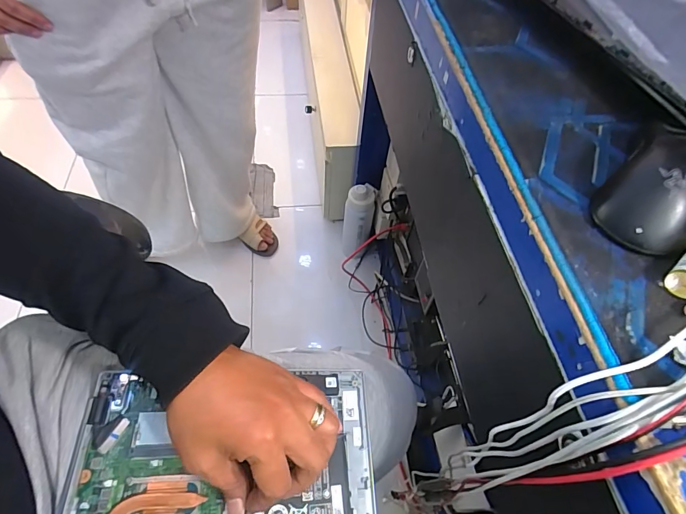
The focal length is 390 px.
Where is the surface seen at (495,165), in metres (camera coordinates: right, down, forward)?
(0.130, -0.078, 0.335)

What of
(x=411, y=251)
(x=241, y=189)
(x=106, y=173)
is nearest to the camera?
(x=106, y=173)

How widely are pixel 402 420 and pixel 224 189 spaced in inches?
33.56

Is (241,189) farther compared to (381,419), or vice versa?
(241,189)

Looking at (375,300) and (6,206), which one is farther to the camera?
(375,300)

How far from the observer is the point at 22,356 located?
1.167 ft

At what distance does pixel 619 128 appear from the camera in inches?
13.82

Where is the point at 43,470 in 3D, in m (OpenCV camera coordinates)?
(-0.235, 0.168, 0.309)

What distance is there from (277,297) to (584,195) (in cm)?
108.6

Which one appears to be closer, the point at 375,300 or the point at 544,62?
the point at 544,62

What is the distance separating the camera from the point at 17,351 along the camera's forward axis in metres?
0.36

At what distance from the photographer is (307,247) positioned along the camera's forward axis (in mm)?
1303

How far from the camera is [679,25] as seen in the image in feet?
1.29

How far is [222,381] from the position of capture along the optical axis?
0.916 feet

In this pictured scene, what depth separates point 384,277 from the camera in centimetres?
105.1

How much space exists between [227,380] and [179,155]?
0.78 m

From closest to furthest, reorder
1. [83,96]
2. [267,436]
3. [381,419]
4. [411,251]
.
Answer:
[267,436]
[381,419]
[83,96]
[411,251]

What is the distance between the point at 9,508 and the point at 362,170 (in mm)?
922

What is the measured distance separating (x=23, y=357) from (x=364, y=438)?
317 mm

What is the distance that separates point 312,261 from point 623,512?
43.63 inches

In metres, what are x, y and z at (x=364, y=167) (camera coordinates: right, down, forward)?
(0.058, -0.238, 1.044)

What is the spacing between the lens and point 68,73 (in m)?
0.59

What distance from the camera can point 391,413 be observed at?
389 mm
